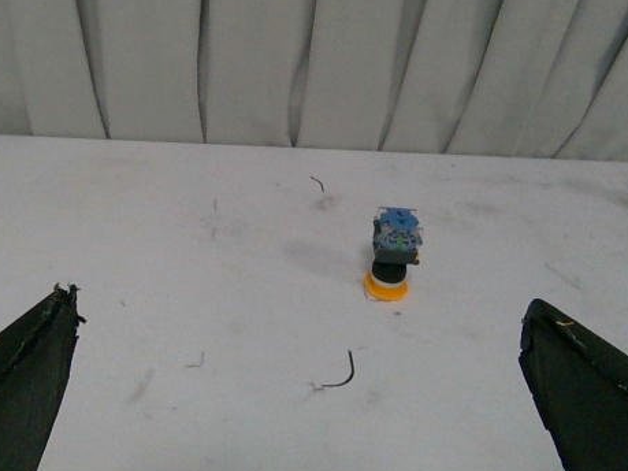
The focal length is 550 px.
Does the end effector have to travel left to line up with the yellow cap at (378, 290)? No
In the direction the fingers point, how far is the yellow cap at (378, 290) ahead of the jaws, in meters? 0.280 m
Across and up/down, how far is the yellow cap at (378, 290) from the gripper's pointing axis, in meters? 0.107 m to the right / 0.248 m down
